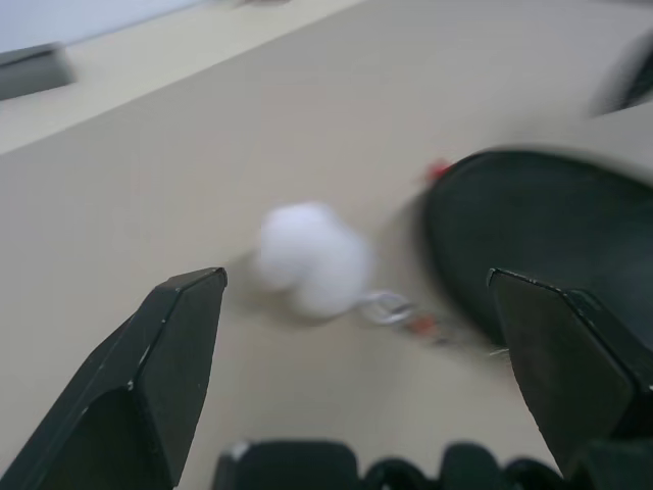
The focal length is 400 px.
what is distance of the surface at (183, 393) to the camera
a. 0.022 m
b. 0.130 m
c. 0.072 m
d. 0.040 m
c.
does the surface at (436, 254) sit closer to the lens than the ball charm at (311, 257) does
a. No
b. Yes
a.
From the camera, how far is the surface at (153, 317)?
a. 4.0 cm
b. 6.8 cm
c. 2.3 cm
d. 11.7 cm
b.
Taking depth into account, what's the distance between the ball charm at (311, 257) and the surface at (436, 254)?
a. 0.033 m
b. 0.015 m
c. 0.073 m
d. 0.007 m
c.
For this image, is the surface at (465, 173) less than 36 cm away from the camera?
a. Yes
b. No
a.
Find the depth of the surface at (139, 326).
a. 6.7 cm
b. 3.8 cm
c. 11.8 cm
a.
